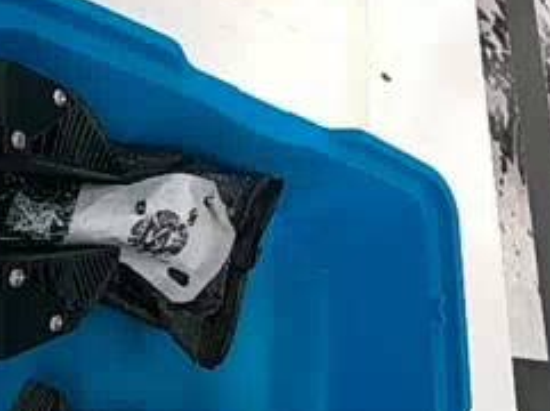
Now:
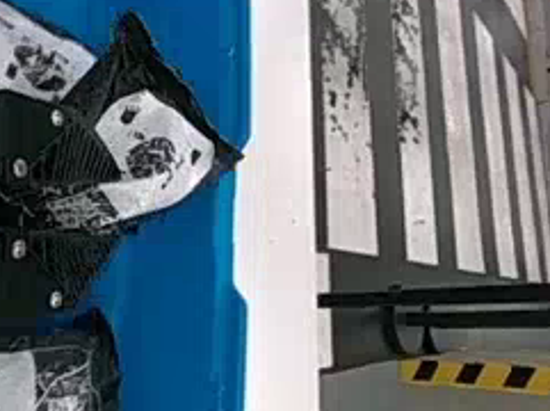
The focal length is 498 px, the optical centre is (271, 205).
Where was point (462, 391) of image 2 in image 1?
out of view
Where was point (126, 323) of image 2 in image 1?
out of view
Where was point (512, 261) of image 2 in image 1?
out of view
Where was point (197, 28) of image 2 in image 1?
[400, 272]
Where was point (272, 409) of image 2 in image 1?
out of view
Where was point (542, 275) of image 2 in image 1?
out of view
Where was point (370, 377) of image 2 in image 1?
out of view
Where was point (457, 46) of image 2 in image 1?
out of view
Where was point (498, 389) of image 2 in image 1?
out of view
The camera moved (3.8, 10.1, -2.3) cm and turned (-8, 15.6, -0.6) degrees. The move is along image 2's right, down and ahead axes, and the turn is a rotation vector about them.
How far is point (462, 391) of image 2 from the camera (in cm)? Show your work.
Match in image 1: out of view, so can't triangulate
Depth by eye ≈ 200.5 cm
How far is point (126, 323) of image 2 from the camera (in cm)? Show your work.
Match in image 1: out of view, so can't triangulate
Depth by eye ≈ 26.8 cm
